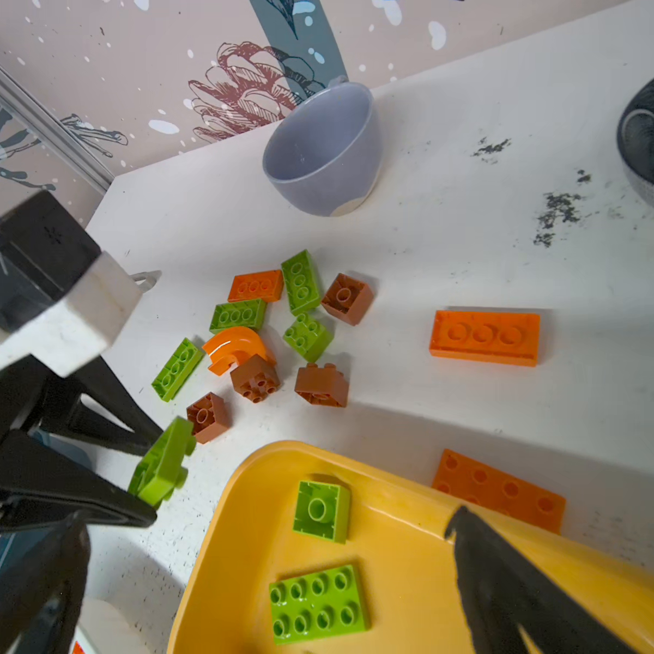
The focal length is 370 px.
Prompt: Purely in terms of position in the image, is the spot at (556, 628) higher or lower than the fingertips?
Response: The spot at (556, 628) is lower in the image.

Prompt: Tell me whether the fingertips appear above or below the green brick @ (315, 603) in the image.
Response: In the image, the fingertips are above the green brick @ (315, 603).

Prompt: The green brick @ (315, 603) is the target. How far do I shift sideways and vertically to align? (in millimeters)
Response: 28 mm to the right and 165 mm down, roughly.

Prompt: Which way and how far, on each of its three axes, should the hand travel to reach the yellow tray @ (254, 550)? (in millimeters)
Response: Should be 11 mm to the left, 163 mm down and 101 mm forward.

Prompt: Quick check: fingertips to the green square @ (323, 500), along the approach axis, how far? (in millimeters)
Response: 107 mm ahead.

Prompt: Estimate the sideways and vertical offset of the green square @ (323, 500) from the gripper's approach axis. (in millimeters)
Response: To line the gripper up with the green square @ (323, 500) in its own frame, it should move 36 mm to the right and 124 mm down.

